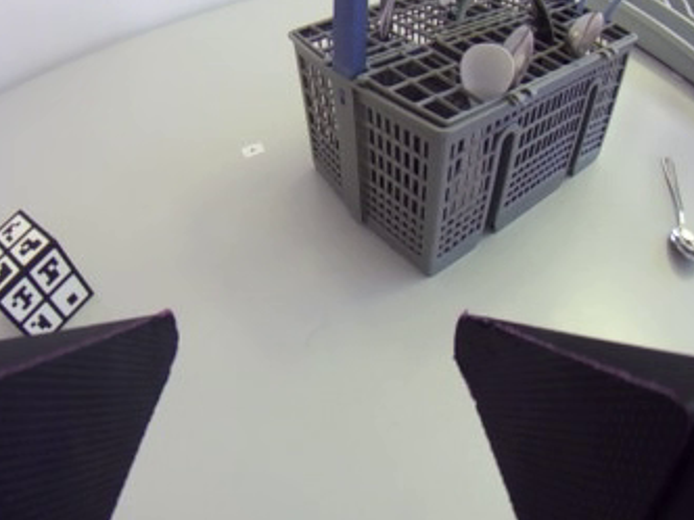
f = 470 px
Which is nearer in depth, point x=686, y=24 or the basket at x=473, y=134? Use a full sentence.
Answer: Out of point x=686, y=24 and the basket at x=473, y=134, closest to the camera is the basket at x=473, y=134.
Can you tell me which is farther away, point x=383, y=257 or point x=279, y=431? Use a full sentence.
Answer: Of point x=383, y=257 and point x=279, y=431, the camera is farther from point x=383, y=257.
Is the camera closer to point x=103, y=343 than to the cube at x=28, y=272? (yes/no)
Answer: Yes
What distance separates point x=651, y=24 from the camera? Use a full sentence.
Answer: By my estimate, point x=651, y=24 is 44.9 cm from the camera.
